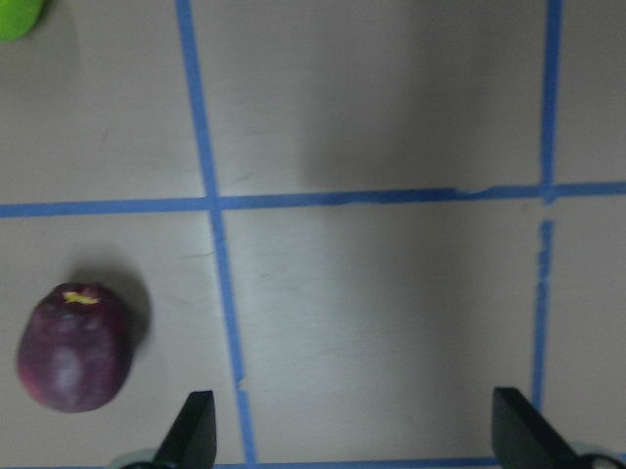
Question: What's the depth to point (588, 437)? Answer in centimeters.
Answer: Point (588, 437) is at a depth of 36.2 centimeters.

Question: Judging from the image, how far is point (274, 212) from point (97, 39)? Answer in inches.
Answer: Going straight from point (274, 212) to point (97, 39) covers 6.1 inches.

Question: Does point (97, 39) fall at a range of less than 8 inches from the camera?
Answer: no

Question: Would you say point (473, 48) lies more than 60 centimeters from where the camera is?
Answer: no

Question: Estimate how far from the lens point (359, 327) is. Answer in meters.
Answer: The distance between the lens and point (359, 327) is 0.337 meters.

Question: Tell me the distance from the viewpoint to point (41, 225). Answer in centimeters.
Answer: Relative to the camera, point (41, 225) sits at a depth of 31.8 centimeters.

